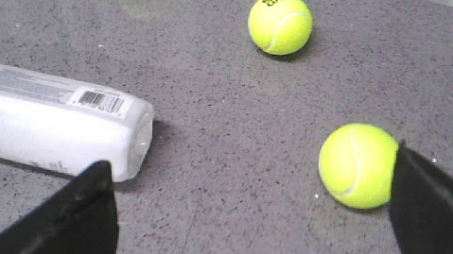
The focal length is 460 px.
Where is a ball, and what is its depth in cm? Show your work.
Location: (357, 156)
Endpoints: (349, 206), (363, 124)
Size in pixels = sqrt((363 - 349)^2 + (206 - 124)^2) = 83 px
True size ≈ 6.4 cm
Depth = focal length * true size / size in pixels = 460 * 6.4 / 83 = 35.5 cm
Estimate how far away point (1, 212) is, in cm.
35.4
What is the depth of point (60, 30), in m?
0.509
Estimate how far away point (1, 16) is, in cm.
51.9
